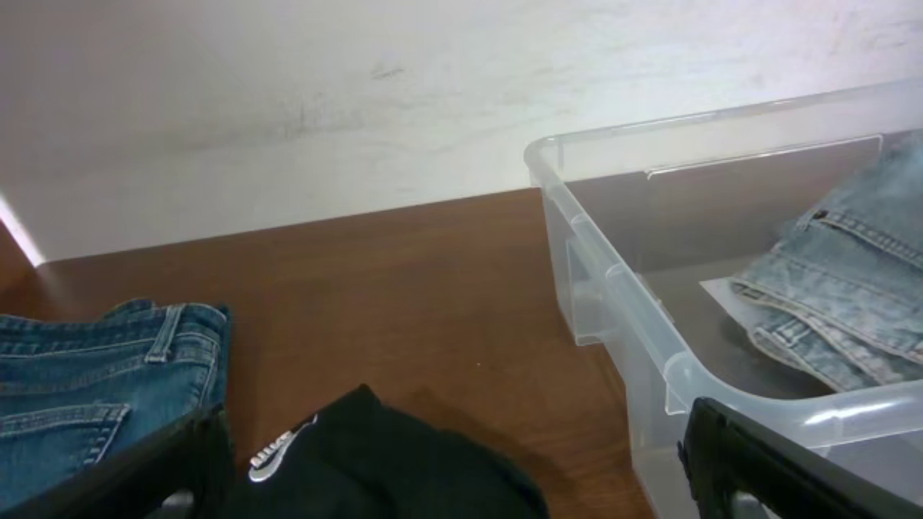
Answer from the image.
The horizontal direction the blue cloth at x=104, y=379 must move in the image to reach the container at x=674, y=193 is right.
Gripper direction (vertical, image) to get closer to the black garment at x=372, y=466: down.
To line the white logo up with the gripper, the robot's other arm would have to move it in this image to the right.
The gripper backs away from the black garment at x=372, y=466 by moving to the right.
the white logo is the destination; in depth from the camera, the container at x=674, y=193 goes closer
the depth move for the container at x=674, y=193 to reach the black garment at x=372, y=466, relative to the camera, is closer
